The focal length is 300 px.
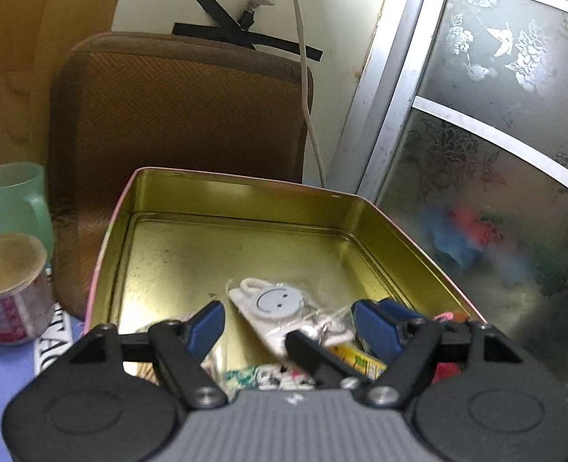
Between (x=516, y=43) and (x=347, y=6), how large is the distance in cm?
28.1

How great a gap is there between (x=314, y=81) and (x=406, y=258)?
0.31m

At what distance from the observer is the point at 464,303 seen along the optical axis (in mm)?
245

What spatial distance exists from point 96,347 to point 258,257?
25.9cm

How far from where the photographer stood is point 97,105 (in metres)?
0.26

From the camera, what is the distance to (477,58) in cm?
34.7

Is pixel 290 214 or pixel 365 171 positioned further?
pixel 365 171

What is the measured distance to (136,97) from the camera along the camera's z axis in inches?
10.99

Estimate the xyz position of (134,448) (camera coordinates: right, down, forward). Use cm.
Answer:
(-2.8, 4.0, 4.0)

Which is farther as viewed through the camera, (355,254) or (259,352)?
(355,254)

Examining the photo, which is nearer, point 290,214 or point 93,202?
point 93,202

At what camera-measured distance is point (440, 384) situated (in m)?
0.06

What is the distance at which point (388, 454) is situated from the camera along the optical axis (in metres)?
0.04

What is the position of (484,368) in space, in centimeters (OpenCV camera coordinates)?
(5.2, 3.6, 5.9)

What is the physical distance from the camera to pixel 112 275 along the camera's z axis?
0.20 metres

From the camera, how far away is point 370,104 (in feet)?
1.56

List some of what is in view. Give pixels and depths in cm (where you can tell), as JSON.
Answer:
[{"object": "white smiley-face keychain", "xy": [277, 308], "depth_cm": 22.3}, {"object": "green mug", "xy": [10, 201]}, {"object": "plastic cup", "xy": [5, 286]}, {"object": "white cable", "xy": [304, 96]}, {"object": "open gold-lined tin", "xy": [190, 197], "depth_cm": 34.4}, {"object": "frosted glass door", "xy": [508, 160]}]

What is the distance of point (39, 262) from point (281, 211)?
294 millimetres
